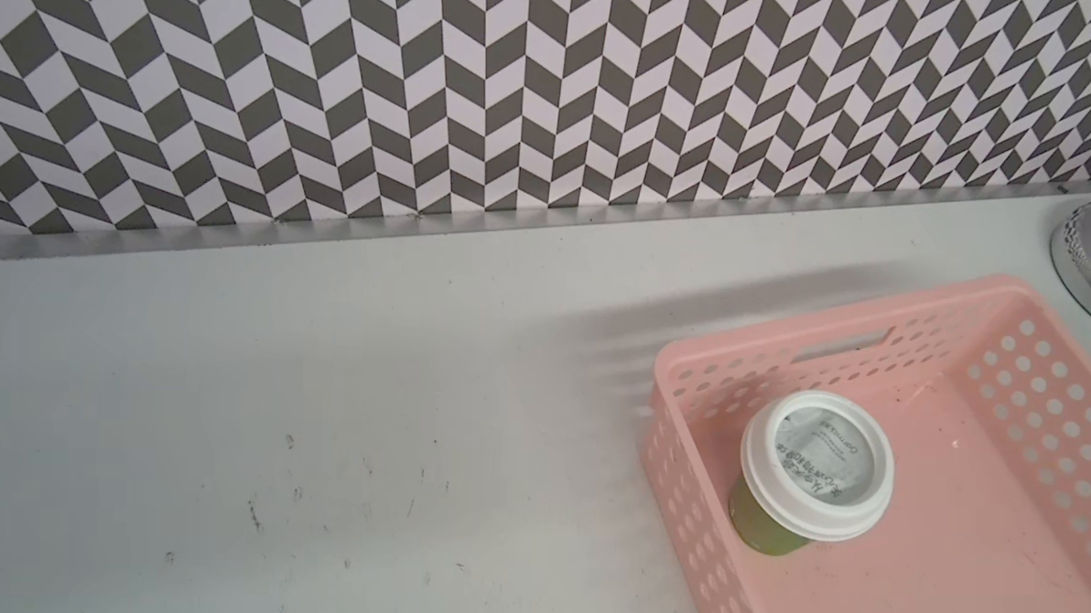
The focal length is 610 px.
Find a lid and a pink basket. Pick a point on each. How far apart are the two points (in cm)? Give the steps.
Lid: at (815, 451), depth: about 31.0 cm
Pink basket: at (1048, 588), depth: about 36.3 cm
Offset in the image plane: about 18.0 cm
Depth offset = 36.3 - 31.0 = 5.3 cm
Total distance = sqrt(offset in the image plane^2 + depth offset^2) = sqrt(18.0^2 + 5.3^2) = 18.8 cm
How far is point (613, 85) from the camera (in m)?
0.420
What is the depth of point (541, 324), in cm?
42.1
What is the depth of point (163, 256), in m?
0.412
